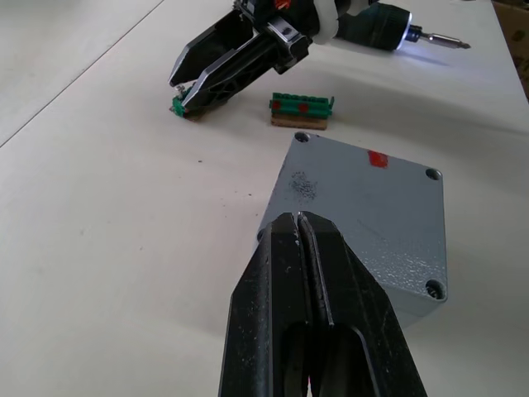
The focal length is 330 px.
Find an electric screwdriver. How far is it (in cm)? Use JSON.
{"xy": [396, 32], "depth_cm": 32.1}
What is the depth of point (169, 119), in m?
0.246
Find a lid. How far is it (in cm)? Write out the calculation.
Position in the image: (364, 207)
Edges: (272, 192), (446, 257)
Size in the image = √((446 - 272)² + (257 - 192)²) = 186 px
Real size ≈ 7.8 cm
Depth = focal length × real size / size in the image = 330 × 7.8 / 186 = 13.8 cm
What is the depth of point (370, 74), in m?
0.311
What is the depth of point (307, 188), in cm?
15.0
